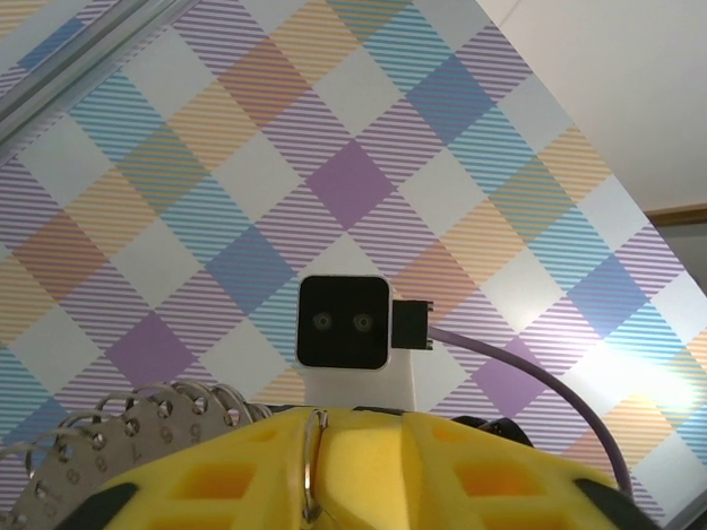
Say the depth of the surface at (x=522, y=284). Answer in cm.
61.3 cm
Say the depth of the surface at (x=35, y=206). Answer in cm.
56.9 cm
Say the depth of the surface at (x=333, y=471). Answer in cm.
9.8 cm
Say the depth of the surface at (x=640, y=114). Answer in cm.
159.8 cm
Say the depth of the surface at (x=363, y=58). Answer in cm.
58.8 cm
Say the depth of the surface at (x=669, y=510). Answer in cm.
64.3 cm
